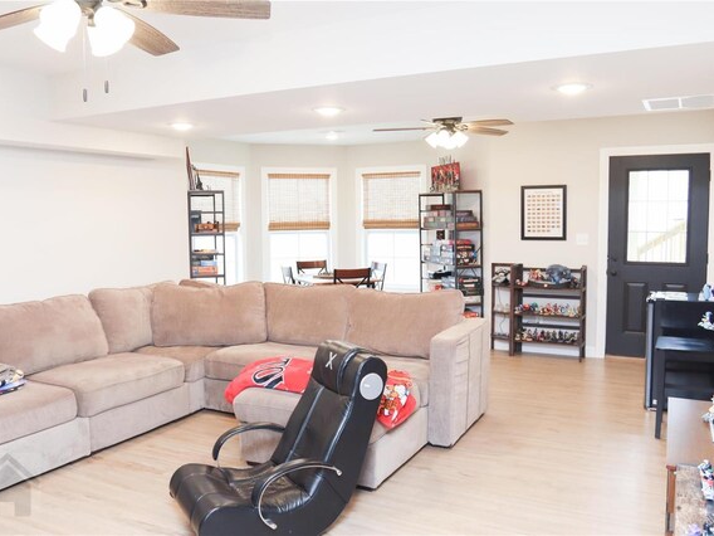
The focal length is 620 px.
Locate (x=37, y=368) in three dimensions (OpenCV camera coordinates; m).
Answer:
(-2.18, 0.68, 4.19)

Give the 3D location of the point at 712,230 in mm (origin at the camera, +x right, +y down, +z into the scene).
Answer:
(3415, -356, 5925)

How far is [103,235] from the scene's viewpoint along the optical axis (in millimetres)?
5472

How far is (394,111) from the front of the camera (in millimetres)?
4548

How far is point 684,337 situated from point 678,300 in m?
0.30

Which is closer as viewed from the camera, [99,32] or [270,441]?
[99,32]

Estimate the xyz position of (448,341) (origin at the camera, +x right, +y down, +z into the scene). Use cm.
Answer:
(57, 46, 388)

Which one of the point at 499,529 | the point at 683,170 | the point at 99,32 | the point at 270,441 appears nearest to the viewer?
the point at 99,32

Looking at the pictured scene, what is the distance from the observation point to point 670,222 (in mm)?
6124

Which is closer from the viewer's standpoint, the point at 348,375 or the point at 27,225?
the point at 348,375

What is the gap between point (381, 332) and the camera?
14.8ft

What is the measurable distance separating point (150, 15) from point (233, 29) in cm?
48

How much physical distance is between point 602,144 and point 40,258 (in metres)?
5.37

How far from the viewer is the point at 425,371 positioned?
4060 mm

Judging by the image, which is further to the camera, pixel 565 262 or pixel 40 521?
pixel 565 262

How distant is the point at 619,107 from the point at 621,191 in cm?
212

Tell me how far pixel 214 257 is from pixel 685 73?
4745 mm

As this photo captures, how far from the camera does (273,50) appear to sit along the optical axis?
3.78 meters

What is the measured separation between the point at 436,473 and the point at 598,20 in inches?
101

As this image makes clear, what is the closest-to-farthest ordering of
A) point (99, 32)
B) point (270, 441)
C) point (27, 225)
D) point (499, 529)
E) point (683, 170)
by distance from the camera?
point (99, 32) < point (499, 529) < point (270, 441) < point (27, 225) < point (683, 170)

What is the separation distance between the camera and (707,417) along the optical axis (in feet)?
10.4

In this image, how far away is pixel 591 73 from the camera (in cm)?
334

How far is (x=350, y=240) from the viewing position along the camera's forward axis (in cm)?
904
